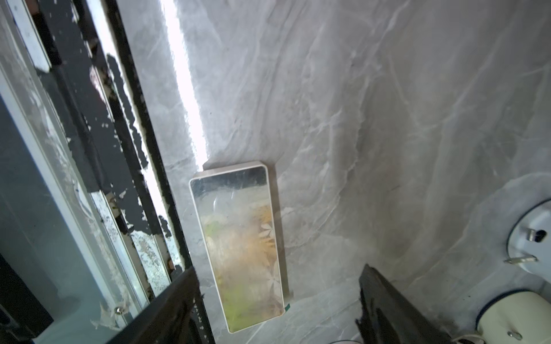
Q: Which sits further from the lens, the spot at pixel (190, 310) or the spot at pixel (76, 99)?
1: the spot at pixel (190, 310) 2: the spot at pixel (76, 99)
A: 2: the spot at pixel (76, 99)
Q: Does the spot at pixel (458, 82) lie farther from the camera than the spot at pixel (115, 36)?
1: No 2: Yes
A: 2: Yes
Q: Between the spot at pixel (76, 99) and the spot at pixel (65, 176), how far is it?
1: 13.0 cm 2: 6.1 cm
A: 2: 6.1 cm
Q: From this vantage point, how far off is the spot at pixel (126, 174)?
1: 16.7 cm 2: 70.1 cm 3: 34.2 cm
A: 1: 16.7 cm
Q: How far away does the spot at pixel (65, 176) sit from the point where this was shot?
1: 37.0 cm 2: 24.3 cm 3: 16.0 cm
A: 3: 16.0 cm
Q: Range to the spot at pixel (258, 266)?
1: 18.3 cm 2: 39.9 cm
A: 1: 18.3 cm
